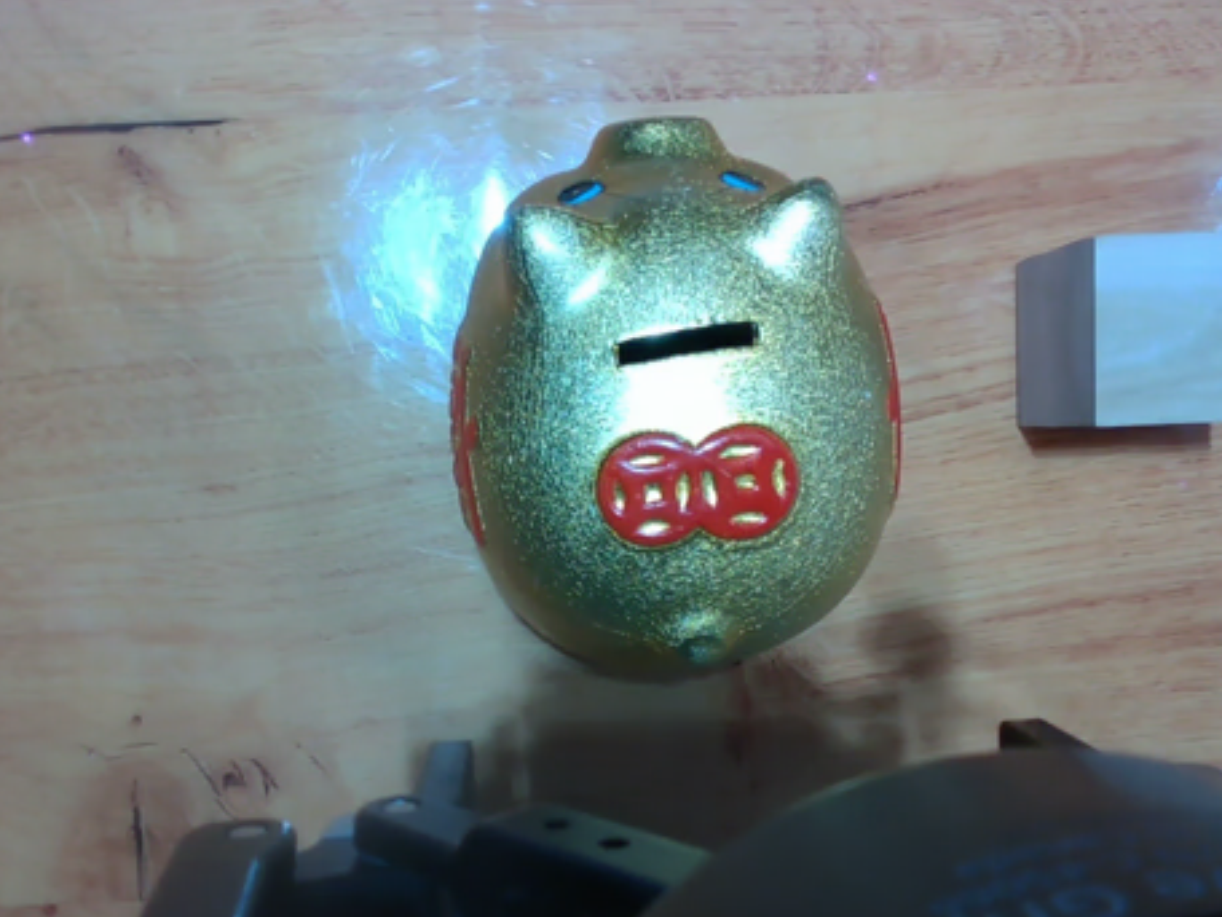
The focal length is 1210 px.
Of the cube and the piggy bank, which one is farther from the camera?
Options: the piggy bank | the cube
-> the cube
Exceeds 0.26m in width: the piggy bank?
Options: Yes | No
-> No
